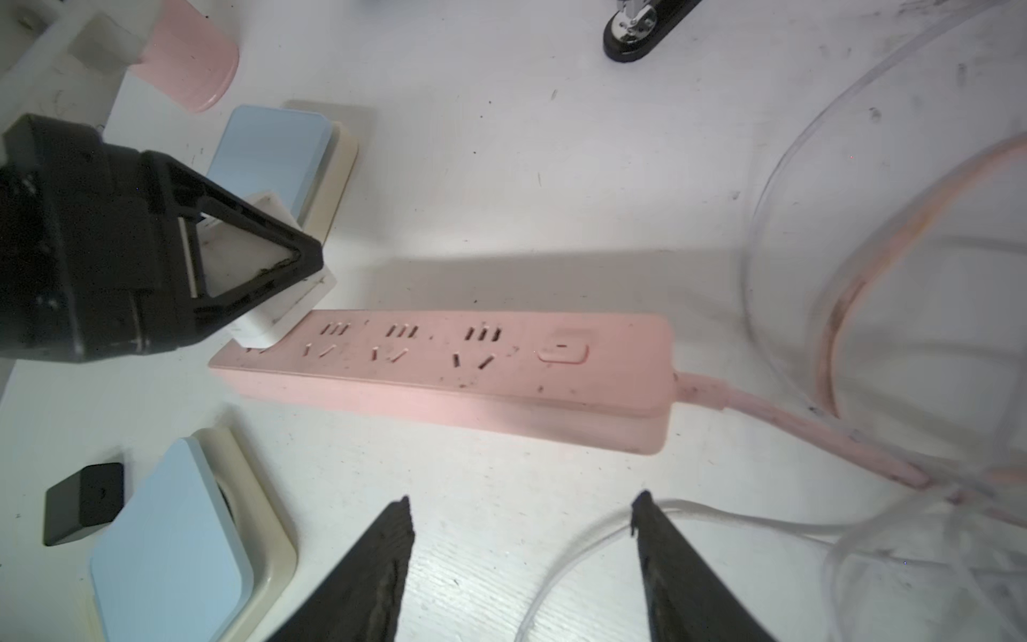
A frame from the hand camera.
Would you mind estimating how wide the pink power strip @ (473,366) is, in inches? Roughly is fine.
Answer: 2
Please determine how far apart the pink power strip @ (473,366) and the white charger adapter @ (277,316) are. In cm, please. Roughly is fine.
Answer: 11
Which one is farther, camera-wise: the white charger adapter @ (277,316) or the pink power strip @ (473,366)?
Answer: white charger adapter
